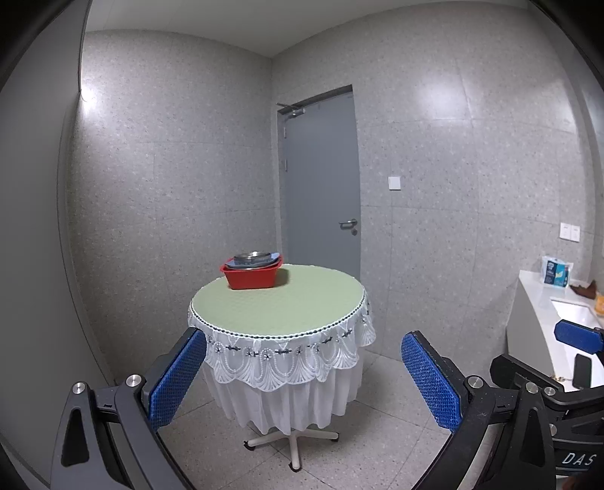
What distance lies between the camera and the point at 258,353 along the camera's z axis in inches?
21.77

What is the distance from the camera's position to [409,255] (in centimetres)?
154.0

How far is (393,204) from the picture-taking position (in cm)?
155.6

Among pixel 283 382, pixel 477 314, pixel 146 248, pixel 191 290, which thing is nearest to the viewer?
pixel 283 382

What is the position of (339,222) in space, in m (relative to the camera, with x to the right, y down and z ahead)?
(0.322, -0.315, 1.949)

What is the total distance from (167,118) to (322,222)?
5.372 feet

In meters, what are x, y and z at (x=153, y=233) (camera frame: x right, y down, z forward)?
(-1.103, -0.201, 1.503)

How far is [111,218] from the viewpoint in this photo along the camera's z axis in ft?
4.04

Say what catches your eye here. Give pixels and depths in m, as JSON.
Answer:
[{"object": "red plastic basin", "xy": [251, 276], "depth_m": 0.854}, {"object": "grey door", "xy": [321, 181], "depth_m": 1.986}, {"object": "round table", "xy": [279, 305], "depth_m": 0.735}]

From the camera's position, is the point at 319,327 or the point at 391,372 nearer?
the point at 319,327

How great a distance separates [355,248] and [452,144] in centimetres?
112.1

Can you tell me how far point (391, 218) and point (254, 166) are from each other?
135.9cm

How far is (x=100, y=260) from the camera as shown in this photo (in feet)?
3.93

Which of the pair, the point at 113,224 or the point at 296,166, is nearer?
the point at 113,224

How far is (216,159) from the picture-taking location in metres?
1.80

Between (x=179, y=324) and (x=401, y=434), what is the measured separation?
1.84 metres

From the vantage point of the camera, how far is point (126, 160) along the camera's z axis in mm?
1232

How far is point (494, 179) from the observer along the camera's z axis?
1002 mm
